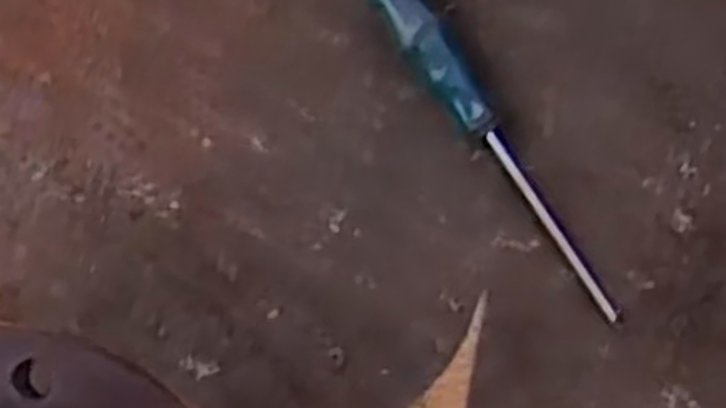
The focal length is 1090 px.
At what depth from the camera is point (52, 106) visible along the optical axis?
647 millimetres

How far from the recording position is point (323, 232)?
621 millimetres

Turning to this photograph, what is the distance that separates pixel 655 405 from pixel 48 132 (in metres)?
0.38

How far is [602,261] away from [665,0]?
0.15 meters

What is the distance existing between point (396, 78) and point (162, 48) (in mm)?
139

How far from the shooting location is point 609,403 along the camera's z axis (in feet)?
1.96

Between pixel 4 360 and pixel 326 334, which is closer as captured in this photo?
pixel 4 360

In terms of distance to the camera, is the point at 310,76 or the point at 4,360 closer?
the point at 4,360

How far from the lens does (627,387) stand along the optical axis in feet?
1.96

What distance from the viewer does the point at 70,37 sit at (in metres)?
0.65

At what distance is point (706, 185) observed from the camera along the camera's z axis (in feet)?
1.95

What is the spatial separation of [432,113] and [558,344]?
146 millimetres

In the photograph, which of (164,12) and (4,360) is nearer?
(4,360)

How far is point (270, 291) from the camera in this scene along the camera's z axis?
62.5 cm

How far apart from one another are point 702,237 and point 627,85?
0.302ft

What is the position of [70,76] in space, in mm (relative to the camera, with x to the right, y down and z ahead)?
(-174, -76, 646)

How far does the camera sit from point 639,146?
0.60 metres

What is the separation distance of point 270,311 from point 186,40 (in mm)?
166

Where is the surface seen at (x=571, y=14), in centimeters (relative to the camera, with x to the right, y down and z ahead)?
(11.5, -10.5, 60.5)

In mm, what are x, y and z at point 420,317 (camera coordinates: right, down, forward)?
(32, 64, 611)

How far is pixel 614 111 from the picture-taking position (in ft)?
1.97
